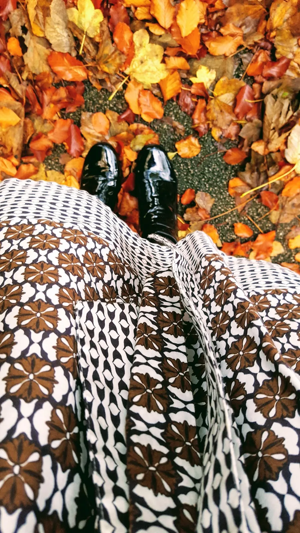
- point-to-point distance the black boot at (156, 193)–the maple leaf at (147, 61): 290 millimeters.
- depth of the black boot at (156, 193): 917 millimeters.
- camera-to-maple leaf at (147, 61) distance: 846 millimeters.
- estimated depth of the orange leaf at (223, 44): 840 millimeters.
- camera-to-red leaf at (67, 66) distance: 851 millimeters.
